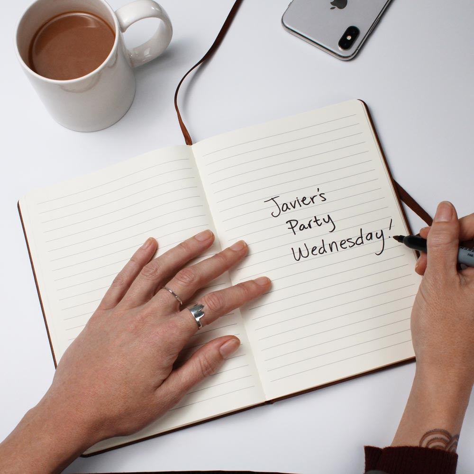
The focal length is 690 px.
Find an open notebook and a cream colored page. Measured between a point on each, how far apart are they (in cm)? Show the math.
Open notebook: pixel (286, 233), depth ≈ 53.9 cm
Cream colored page: pixel (110, 239), depth ≈ 54.0 cm
Difference across the image ≈ 13.8 cm
Depth difference = 54.0 − 53.9 = 0.1 cm
Distance = √(difference across the image² + depth difference²) = √(13.8² + 0.1²) = 13.8 cm
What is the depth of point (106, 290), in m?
0.54
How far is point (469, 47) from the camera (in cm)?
58.4
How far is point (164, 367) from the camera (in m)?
0.50
